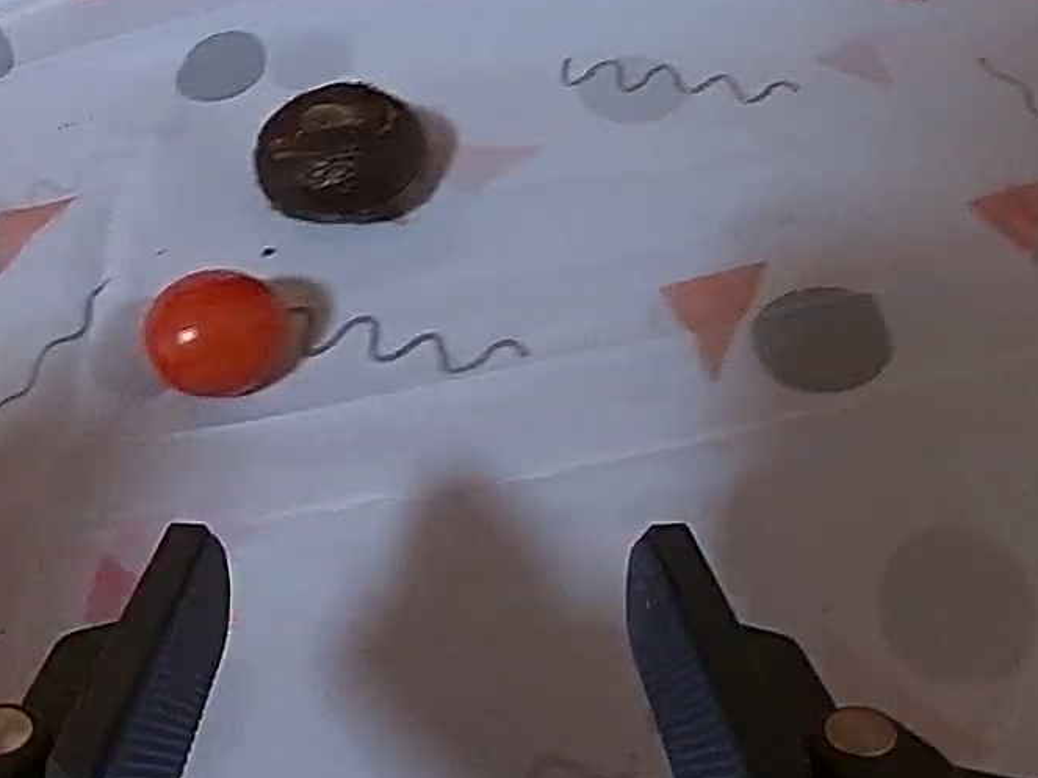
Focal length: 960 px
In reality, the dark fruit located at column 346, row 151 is 4.3 centimeters wide.
